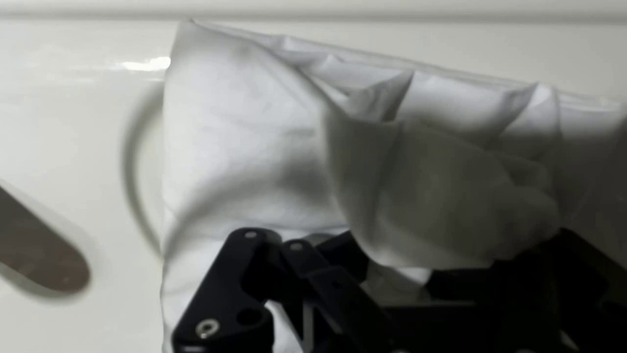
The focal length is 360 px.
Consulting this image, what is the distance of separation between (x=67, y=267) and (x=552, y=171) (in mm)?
224

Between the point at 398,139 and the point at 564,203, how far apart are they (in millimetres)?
77

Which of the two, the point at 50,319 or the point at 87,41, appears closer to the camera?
the point at 87,41

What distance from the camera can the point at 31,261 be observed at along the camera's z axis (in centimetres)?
17.4

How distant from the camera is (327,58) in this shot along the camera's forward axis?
138mm

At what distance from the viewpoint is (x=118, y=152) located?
0.498 ft

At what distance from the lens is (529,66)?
0.453 ft

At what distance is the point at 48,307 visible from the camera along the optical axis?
7.32 inches

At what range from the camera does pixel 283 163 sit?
14.6 centimetres

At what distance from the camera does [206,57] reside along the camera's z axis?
14.0 cm

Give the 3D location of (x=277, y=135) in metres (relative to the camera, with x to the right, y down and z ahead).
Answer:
(-0.015, -0.017, 0.145)

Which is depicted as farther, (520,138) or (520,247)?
(520,138)

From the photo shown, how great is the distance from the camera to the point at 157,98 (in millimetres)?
144

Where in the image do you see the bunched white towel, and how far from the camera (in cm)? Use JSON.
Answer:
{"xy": [421, 186], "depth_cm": 13.8}

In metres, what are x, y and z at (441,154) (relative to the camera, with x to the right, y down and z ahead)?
(0.049, -0.009, 0.139)

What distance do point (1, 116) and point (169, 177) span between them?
7.0 cm

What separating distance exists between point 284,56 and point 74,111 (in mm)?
88

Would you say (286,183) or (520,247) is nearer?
(520,247)
